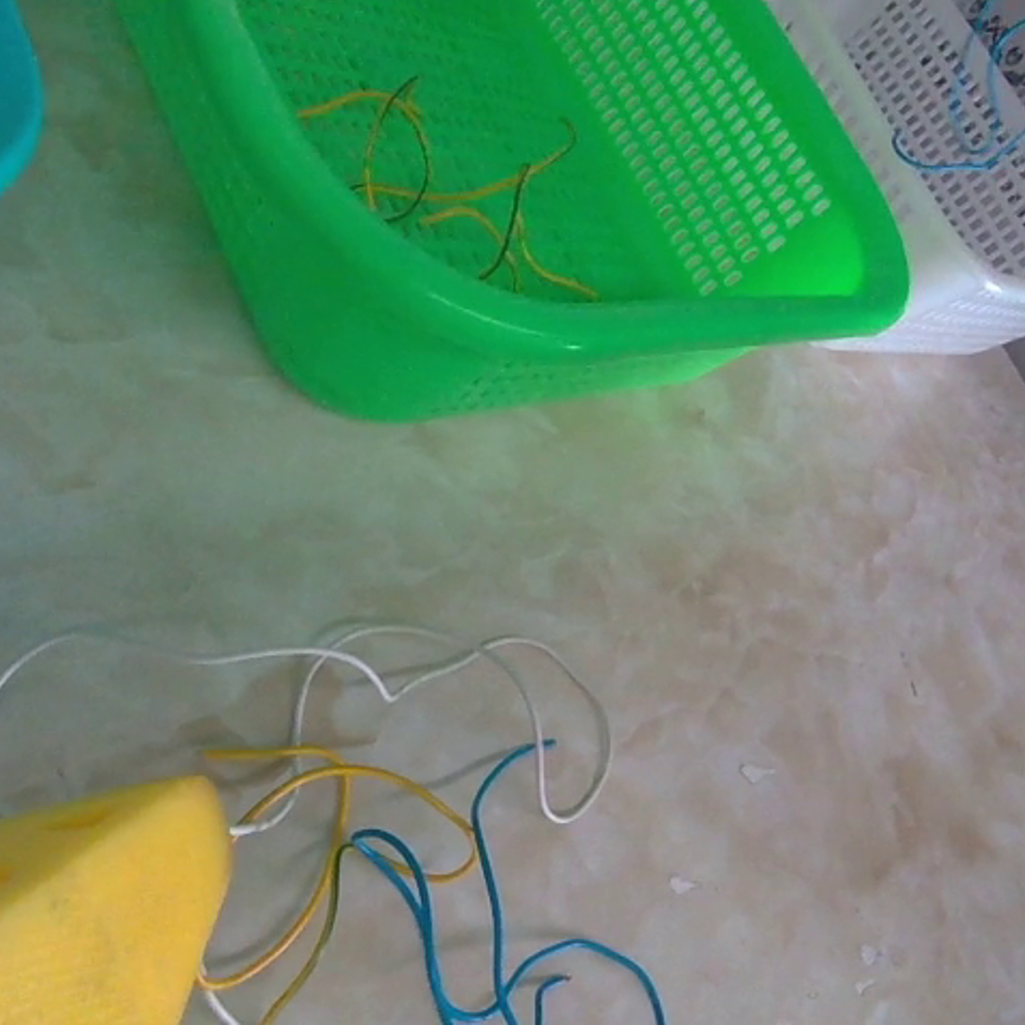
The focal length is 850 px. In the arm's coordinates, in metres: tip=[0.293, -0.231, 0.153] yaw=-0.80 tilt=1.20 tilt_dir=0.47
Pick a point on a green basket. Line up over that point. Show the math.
Green basket: pixel (725, 220)
Where the gripper would land: (263, 972)
Gap right in the image ≈ 0.102 m
Gap up in the image ≈ 0.303 m
Image right, in the arm's axes = (cos(yaw), sin(yaw)) = (cos(-0.80), sin(-0.80)) = (0.697, -0.717)
Image up, in the arm's axes = (-sin(yaw), cos(yaw)) = (0.717, 0.697)
Move = gap right × image right + gap up × image up = 0.102 × (0.697, -0.717) + 0.303 × (0.717, 0.697) = (0.288, 0.138) m
Target = tip + move = (0.293, -0.231) + (0.288, 0.138) = (0.581, -0.093) m
Distance to move = √(0.288² + 0.138²) = 0.319 m
Lined up already (within 0.02 m)? 0.319 ≥ 0.02, so no
